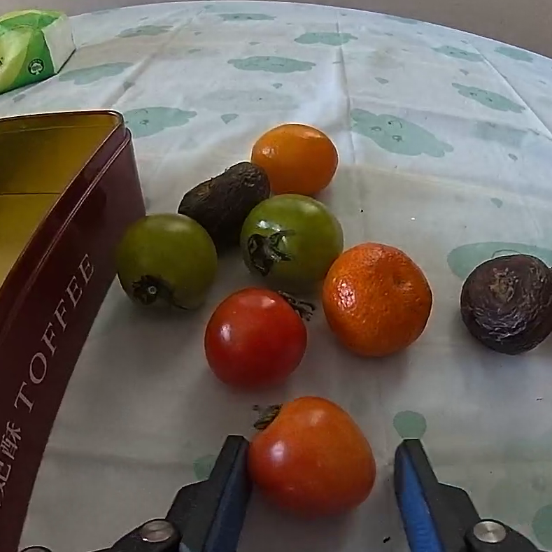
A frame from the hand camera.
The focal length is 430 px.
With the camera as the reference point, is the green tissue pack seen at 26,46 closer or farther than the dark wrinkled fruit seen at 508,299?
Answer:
farther
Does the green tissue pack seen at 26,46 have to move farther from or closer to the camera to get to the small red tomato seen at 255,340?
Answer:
closer
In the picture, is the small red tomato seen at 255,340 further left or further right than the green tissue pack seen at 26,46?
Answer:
right
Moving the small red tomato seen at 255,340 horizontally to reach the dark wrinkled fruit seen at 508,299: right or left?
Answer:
right
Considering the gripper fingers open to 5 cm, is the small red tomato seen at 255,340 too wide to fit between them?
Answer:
nope
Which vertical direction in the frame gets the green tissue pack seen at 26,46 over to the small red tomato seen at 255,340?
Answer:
down
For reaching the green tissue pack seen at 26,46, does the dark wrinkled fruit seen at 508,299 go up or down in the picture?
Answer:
up
